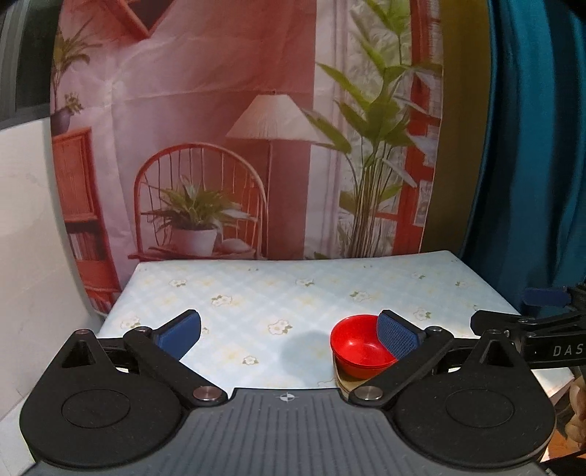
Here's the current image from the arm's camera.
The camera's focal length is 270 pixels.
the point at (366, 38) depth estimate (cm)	52.7
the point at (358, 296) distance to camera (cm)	58.7
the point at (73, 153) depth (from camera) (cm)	57.6
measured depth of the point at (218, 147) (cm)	64.8
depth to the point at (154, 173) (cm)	65.2
